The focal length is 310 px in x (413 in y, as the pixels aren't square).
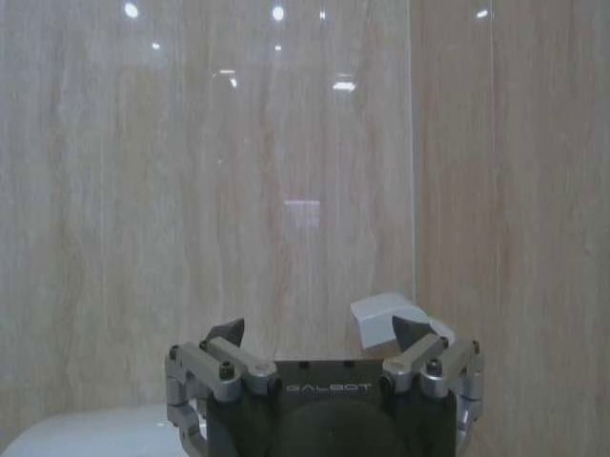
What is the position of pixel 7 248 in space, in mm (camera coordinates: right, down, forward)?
(-543, 22, 554)

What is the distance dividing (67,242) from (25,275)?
82 millimetres

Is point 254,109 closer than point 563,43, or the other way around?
point 563,43

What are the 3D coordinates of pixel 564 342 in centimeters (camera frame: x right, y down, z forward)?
(25.0, 8.0, 29.8)

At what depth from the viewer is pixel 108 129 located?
1.899 ft

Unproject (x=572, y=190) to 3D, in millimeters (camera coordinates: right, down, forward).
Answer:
(247, -29, 287)

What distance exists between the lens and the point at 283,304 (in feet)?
1.89

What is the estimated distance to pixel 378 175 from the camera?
0.59 metres

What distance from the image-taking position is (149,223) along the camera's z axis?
576mm

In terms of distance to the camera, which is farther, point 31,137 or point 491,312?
point 31,137

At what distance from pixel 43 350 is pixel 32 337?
1.01 inches

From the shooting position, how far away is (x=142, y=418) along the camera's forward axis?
45.1cm

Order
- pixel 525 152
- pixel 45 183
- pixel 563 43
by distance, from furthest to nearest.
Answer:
pixel 45 183 → pixel 525 152 → pixel 563 43

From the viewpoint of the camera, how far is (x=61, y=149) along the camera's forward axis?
571mm

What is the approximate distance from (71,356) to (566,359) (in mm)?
727

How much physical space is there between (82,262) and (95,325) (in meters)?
0.09

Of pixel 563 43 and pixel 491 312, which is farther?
pixel 491 312

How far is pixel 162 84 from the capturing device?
0.59 metres

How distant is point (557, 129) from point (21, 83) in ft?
2.73

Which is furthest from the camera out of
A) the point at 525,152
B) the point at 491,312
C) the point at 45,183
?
the point at 45,183

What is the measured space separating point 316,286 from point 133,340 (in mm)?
344

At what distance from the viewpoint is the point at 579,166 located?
279mm

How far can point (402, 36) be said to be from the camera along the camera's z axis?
0.62 metres
